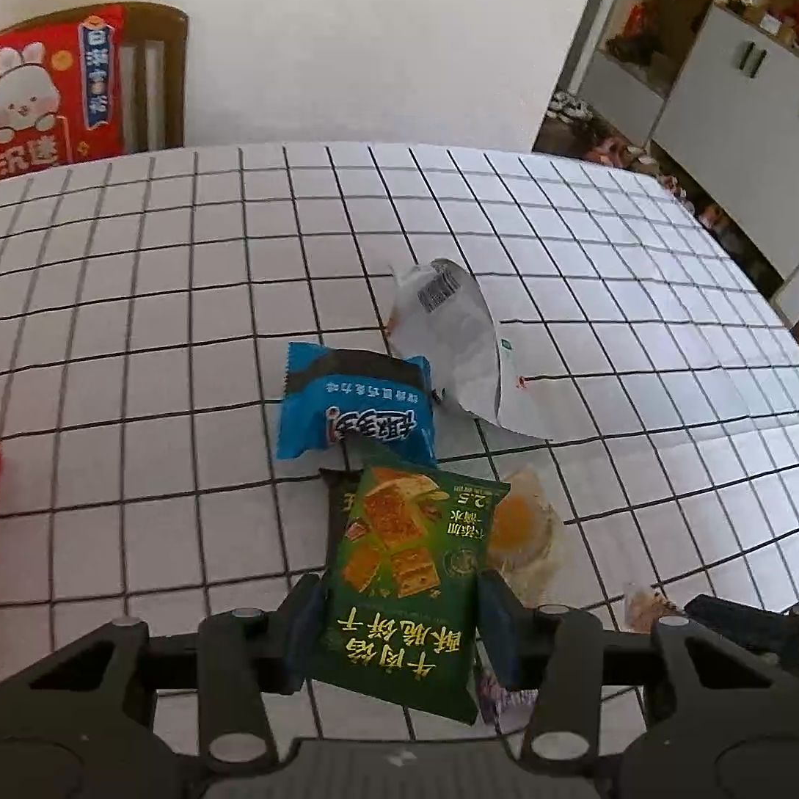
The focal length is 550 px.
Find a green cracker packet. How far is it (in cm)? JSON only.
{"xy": [399, 629], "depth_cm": 13.9}
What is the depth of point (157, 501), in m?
0.240
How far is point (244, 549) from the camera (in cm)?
23.7
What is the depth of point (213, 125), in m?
0.885
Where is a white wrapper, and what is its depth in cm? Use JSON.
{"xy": [440, 321], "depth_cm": 29.9}
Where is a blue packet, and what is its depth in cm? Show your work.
Pixel: (338, 394)
Endpoints: (283, 400), (430, 406)
Apparent span = sqrt((430 - 283)^2 + (406 - 400)^2) = 147 px
Real span: about 6.9 cm
Depth = focal length * real span / apparent span = 550 * 6.9 / 147 = 25.8 cm
